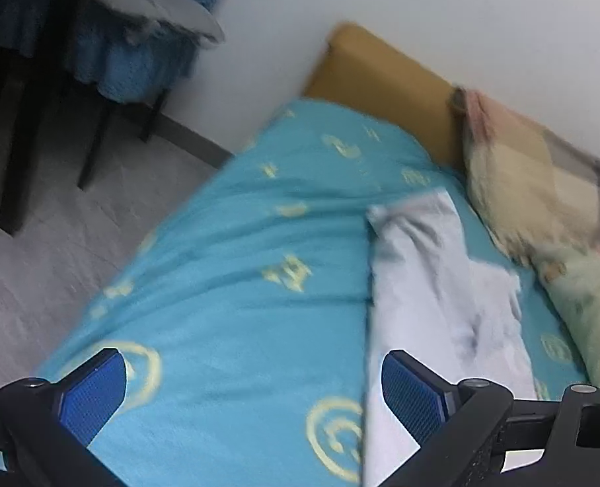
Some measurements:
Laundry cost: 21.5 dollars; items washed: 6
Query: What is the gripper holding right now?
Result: Nothing, it's empty
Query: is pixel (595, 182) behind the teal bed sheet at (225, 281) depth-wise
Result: Yes.
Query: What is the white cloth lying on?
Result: The teal bed sheet
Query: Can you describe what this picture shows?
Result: A robot gripper with blue pads is open over a bed with a teal patterned sheet, a white cloth and pillows, with a brown headboard and a grey floor beside it.
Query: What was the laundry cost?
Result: 21.5 dollars
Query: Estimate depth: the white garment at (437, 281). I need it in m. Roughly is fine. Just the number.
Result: 0.53
